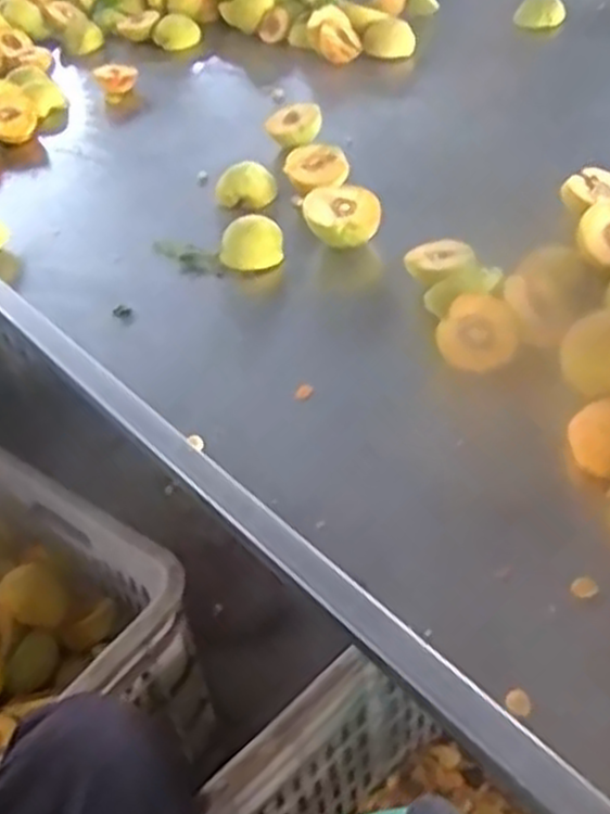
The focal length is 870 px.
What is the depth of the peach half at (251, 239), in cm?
80.3
